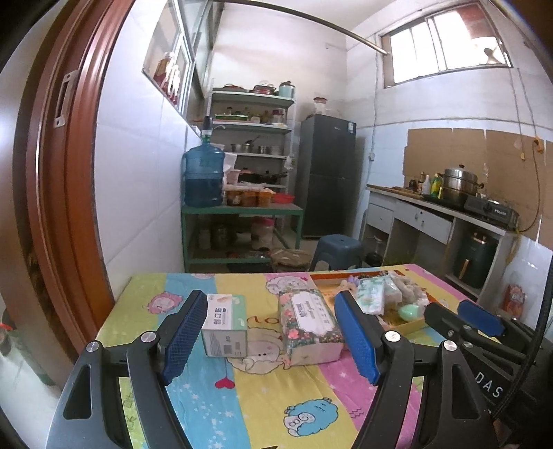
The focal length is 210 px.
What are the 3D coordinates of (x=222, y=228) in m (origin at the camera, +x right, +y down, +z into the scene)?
(-0.495, -0.076, 2.030)

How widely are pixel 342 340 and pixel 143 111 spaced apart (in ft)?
2.509

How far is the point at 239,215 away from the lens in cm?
220.6

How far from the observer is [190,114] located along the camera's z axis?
207.0 centimetres

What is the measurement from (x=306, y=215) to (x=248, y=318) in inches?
85.56

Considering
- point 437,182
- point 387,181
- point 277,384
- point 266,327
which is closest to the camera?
point 277,384

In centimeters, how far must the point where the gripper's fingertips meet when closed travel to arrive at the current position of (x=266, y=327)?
27.8

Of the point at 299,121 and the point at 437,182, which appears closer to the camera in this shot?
the point at 437,182

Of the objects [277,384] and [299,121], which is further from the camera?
[299,121]

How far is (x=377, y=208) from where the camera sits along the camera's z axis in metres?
1.528

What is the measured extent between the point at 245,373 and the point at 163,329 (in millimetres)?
252

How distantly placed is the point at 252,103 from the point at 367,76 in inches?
64.32

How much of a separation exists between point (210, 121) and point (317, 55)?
8.295 feet

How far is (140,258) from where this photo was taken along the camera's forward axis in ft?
1.905

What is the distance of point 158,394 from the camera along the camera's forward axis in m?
0.045

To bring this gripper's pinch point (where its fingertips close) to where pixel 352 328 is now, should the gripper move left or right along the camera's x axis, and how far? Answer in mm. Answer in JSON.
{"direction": "right", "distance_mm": 38}

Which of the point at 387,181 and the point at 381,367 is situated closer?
the point at 381,367

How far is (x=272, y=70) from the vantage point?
7.487 feet

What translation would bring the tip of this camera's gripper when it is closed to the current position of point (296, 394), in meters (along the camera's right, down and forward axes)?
(0.033, 0.186, 0.107)

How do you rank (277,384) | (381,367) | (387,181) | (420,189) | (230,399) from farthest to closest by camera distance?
(387,181) → (420,189) → (277,384) → (230,399) → (381,367)

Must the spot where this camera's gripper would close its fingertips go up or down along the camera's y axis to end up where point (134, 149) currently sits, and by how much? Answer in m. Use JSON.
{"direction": "up", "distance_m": 0.286}

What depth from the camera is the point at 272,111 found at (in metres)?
2.448

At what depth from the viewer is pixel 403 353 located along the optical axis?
2.39 inches

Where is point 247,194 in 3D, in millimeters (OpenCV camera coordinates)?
(-170, -275, 1394)

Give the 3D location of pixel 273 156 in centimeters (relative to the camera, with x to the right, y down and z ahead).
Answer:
(0.4, -94.8, 242.0)

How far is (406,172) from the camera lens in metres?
1.743

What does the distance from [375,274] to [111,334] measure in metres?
0.655
